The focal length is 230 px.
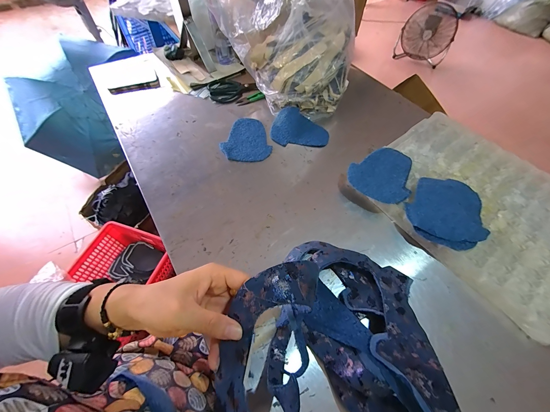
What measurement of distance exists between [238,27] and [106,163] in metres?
1.477

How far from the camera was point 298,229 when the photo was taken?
0.476 meters

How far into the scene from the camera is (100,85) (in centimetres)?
71.1

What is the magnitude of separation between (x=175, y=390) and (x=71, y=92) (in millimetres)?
1720

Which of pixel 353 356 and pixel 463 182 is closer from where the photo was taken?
pixel 353 356

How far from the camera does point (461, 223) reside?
17.90 inches

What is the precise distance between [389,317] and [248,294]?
261 mm

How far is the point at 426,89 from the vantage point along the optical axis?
171.8cm

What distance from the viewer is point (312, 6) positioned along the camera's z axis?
22.78 inches

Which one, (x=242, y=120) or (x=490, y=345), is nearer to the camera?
(x=490, y=345)

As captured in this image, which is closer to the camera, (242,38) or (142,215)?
(242,38)

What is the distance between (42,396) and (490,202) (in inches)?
30.18

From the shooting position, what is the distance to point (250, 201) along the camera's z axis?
1.680 ft

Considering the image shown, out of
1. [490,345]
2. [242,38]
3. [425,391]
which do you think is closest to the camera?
[425,391]

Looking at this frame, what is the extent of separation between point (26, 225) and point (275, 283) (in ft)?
6.644

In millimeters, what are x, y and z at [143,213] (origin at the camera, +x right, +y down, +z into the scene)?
(-703, 41, 1237)

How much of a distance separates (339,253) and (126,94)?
0.794m

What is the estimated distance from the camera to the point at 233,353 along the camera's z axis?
19.7cm

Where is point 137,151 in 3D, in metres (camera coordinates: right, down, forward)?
(-0.346, -0.136, 0.585)

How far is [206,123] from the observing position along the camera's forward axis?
0.656 metres

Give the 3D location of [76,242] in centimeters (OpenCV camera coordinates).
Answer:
(-119.9, 21.8, 139.9)

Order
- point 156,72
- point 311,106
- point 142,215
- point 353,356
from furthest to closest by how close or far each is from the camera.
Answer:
1. point 142,215
2. point 156,72
3. point 311,106
4. point 353,356

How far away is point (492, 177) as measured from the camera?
0.550 metres
